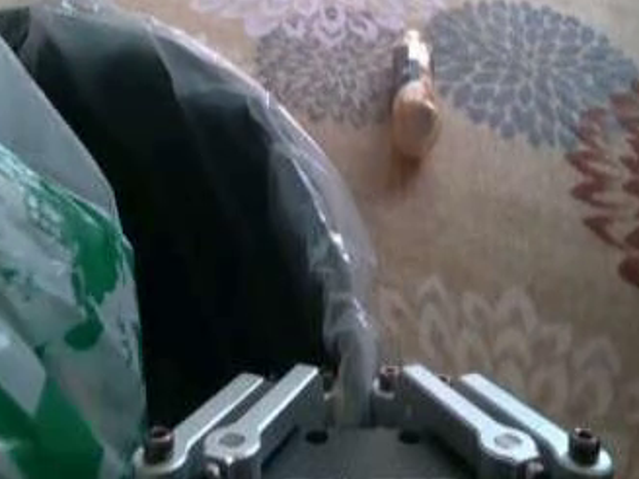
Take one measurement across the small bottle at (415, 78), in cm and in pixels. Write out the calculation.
Real span ≈ 17.9 cm
Edges: (415, 32), (415, 158)
Apparent span = 158 - 32 = 126 px
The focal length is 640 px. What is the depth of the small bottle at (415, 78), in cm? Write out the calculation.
Distance from the camera = focal length · real span / apparent span = 640 · 17.9 / 126 = 90.9 cm
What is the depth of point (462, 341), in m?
0.655
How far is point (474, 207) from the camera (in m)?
0.793
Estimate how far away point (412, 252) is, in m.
0.739
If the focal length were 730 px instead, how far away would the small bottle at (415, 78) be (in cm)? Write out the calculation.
Distance from the camera = focal length · real span / apparent span = 730 · 17.9 / 126 = 103.7 cm
